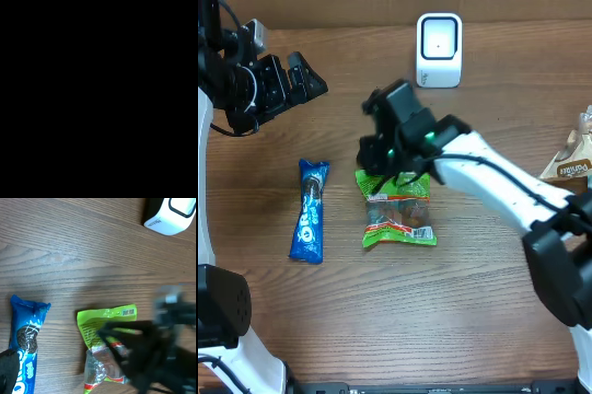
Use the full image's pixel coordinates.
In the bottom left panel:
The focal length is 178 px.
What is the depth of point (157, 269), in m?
0.42
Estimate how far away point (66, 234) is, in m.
0.31
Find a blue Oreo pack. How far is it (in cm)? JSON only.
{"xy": [24, 345], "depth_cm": 26.4}
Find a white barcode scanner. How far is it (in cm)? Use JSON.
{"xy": [174, 215], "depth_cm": 34.7}
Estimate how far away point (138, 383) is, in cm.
21.9
